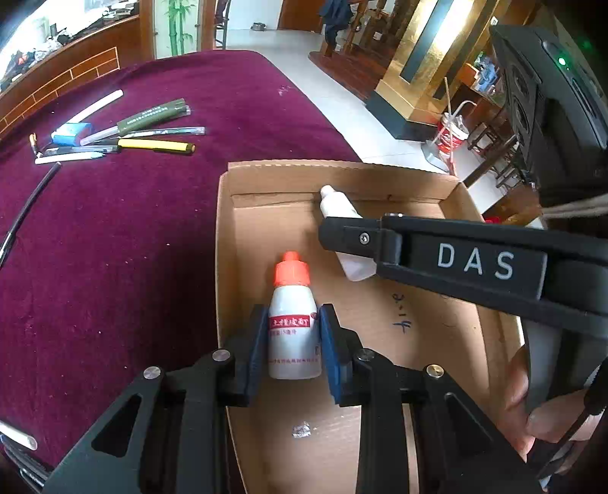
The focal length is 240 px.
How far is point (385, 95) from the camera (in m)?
1.522
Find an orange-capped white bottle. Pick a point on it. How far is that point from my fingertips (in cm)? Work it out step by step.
Where the fingertips would meet: at (292, 311), depth ≈ 13.1 cm
Orange-capped white bottle: at (294, 344), depth ≈ 9.8 cm
Ahead = object depth − fingertip depth = 9.8 − 13.1 = -3.3 cm
Right of the fingertips ≈ 0.1 cm
Down from the fingertips ≈ 0.7 cm
Distance = √(ahead² + right² + down²) = √((-3.3)² + 0.1² + 0.7²) = 3.4 cm
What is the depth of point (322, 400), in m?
0.116
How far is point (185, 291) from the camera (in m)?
0.137
